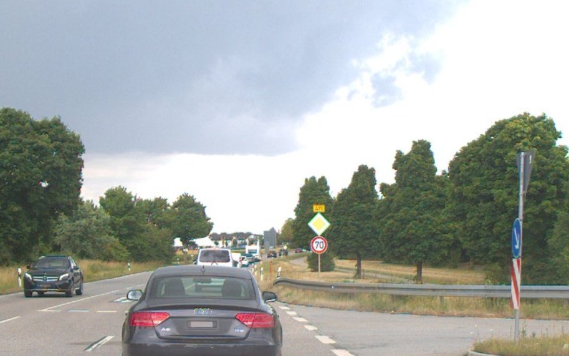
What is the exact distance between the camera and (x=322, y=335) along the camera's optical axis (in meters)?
20.1

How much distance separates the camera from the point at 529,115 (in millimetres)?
57817

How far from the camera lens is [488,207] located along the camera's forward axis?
55816 millimetres

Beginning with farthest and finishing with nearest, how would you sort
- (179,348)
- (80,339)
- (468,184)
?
(468,184) → (80,339) → (179,348)

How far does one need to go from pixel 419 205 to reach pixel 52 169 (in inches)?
1086

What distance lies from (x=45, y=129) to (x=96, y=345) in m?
46.7

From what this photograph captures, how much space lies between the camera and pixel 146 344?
33.7 feet

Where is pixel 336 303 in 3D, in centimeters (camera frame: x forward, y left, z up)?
(3094, -160, -369)

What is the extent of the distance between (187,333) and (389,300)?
19.6 m

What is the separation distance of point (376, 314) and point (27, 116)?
4003 cm

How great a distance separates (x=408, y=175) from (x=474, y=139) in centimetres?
1691

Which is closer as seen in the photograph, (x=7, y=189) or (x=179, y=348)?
(x=179, y=348)

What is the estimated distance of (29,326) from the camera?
21.4 metres

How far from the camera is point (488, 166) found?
56730 millimetres

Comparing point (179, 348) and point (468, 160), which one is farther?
point (468, 160)

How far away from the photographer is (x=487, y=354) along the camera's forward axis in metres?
15.4

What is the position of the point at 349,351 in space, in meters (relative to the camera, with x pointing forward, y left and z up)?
(16.62, -1.09, -2.74)

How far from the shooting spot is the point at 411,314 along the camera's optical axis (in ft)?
89.4

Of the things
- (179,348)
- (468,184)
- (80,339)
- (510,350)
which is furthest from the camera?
(468,184)

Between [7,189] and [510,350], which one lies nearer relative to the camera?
[510,350]

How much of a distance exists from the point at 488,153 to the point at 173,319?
48.1 meters

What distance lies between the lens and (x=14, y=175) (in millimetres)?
58436

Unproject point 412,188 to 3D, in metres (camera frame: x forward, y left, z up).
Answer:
(74.89, -9.41, -0.77)
